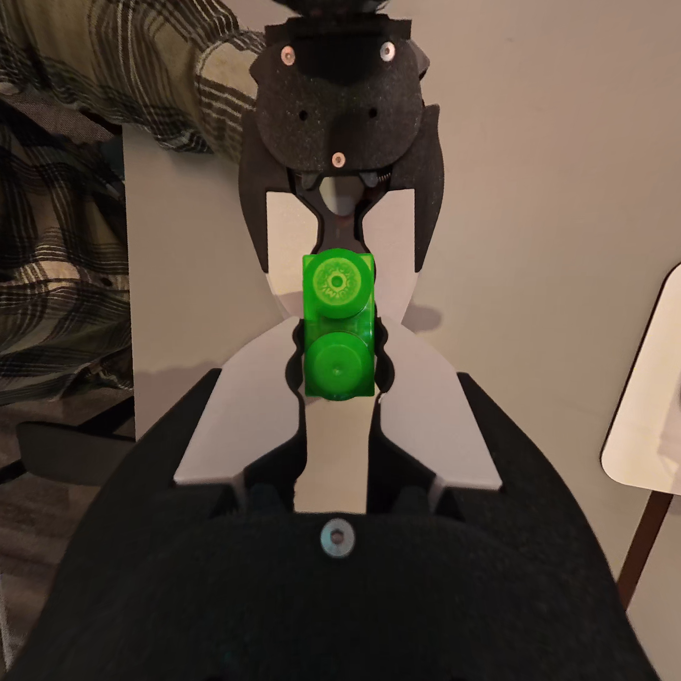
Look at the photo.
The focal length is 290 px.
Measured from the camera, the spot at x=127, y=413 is 58.3 cm away.
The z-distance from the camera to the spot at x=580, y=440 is 29.1 cm.
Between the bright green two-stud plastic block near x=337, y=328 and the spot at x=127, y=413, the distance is 65.2 cm.
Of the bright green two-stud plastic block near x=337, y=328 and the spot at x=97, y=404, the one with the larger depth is the spot at x=97, y=404.
